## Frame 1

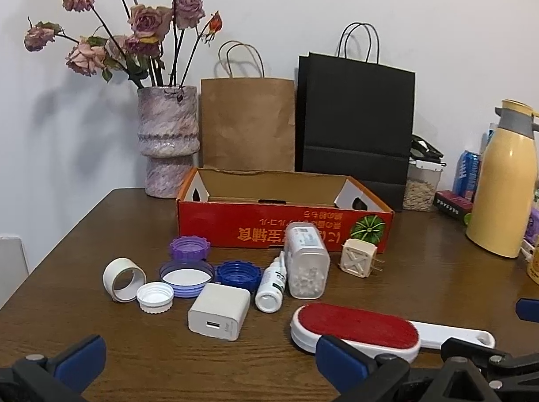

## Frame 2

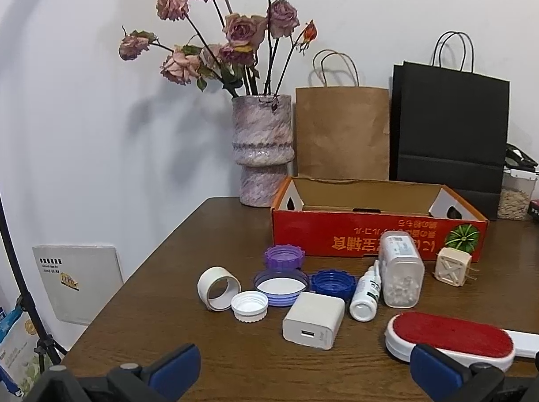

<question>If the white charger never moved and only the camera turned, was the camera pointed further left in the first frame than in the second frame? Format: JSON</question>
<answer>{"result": "no"}</answer>
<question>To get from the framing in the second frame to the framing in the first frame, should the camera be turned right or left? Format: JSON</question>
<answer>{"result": "right"}</answer>
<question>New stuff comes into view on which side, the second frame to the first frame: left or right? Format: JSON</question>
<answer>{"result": "right"}</answer>
